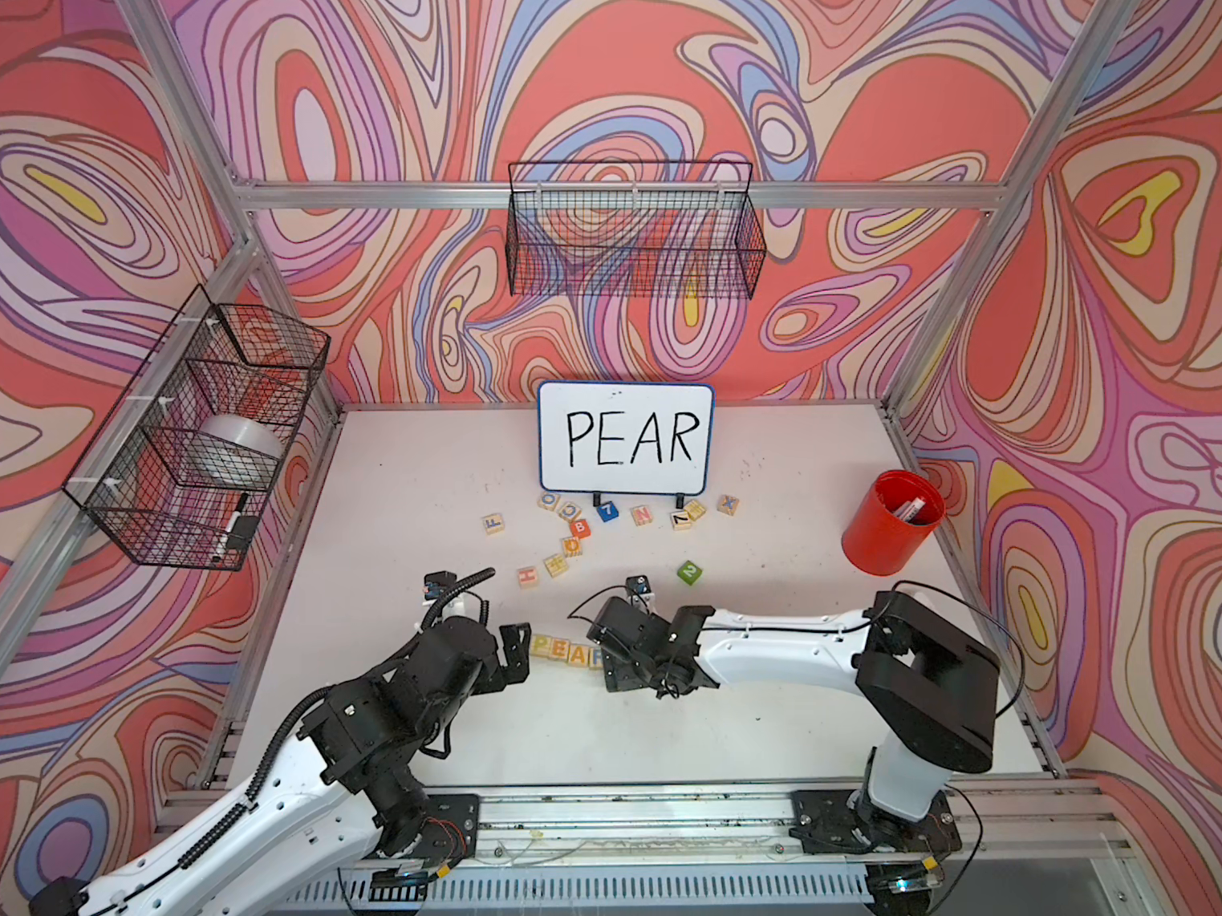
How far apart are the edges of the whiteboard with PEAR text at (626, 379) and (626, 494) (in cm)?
20.6
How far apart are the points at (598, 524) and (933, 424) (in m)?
0.68
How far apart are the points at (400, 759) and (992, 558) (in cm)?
95.5
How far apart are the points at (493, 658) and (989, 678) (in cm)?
47.7
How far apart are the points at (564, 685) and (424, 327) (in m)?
0.70
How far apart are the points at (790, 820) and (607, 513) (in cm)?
51.9
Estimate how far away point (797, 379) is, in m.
1.24
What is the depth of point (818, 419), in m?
1.25
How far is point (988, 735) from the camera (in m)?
0.46
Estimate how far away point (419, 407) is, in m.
1.26
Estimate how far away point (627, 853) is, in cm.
73.4
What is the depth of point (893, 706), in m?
0.45
